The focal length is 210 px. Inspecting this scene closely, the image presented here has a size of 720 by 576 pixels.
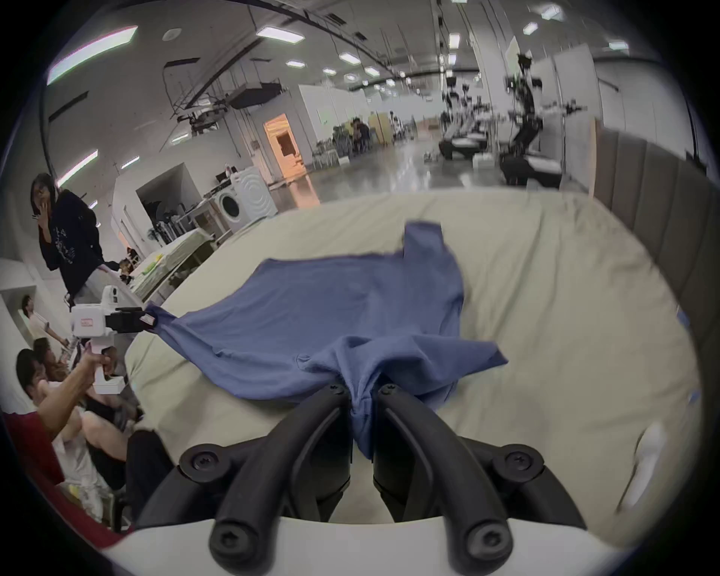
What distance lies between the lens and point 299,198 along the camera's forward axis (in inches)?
136.81

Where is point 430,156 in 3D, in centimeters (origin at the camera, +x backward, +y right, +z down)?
(-338.4, 133.2, -248.2)

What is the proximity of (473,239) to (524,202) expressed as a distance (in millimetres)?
357

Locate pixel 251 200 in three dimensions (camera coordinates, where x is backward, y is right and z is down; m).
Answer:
(-2.534, -1.488, -1.210)

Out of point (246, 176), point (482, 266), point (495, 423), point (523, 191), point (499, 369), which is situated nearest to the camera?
point (495, 423)

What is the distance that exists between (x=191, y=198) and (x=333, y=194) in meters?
6.10

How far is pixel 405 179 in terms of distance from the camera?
105.80 inches

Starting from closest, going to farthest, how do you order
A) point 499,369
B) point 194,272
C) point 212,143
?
point 499,369 → point 194,272 → point 212,143

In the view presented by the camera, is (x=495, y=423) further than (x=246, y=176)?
No

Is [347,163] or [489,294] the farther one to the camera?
[347,163]

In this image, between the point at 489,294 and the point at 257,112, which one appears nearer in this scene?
the point at 489,294

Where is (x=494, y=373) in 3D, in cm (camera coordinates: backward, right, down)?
(-23.9, 18.4, 11.5)

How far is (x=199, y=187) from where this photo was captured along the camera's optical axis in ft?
16.79

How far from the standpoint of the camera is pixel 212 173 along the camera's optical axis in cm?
538.2

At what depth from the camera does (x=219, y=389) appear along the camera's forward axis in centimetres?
33.1

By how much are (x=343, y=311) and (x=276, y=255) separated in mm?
442

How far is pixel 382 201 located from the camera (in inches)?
32.71

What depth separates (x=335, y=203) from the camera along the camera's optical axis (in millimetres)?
975

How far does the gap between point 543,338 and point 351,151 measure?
22.772 ft

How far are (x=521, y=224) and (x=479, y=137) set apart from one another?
4.20m

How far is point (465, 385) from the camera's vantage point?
24.2 cm

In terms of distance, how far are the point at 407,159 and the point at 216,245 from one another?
12.379 feet

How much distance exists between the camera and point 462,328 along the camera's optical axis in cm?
30.9
